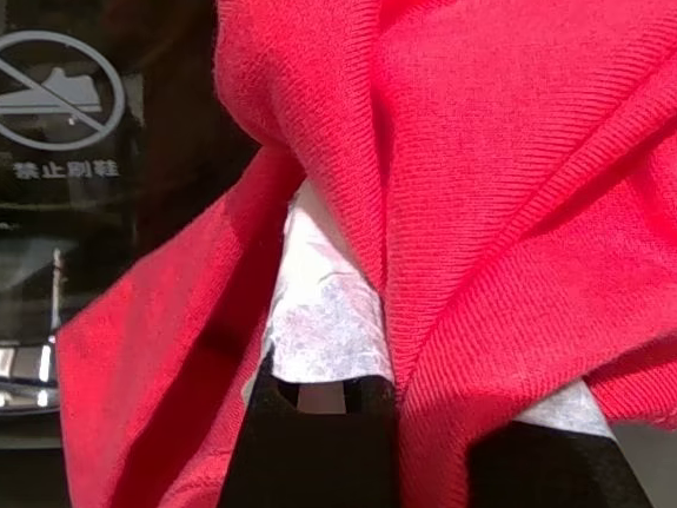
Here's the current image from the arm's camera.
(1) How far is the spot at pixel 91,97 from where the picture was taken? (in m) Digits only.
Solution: 0.300
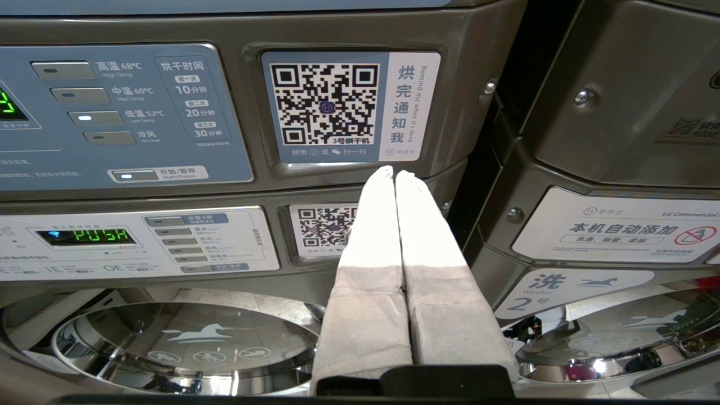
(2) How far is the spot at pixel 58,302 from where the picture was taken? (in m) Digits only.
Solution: 0.468
